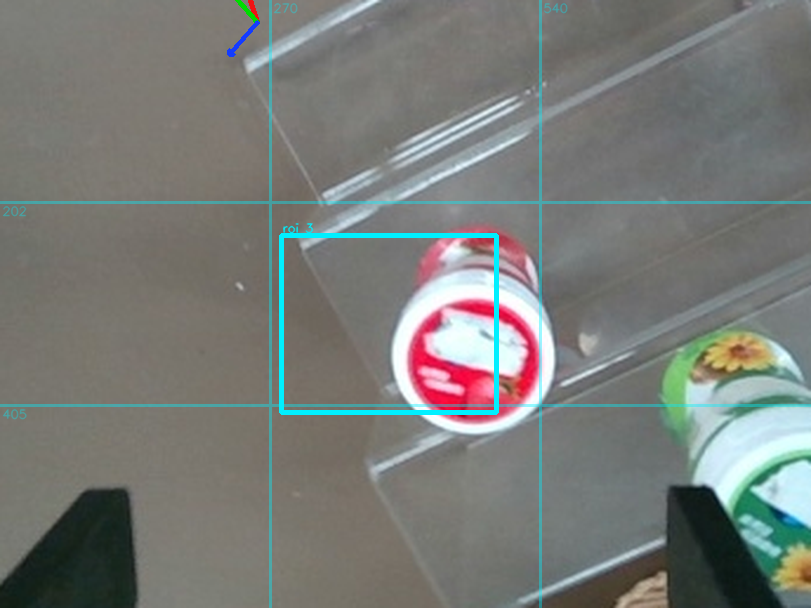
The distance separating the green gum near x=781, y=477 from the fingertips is 13.2cm.
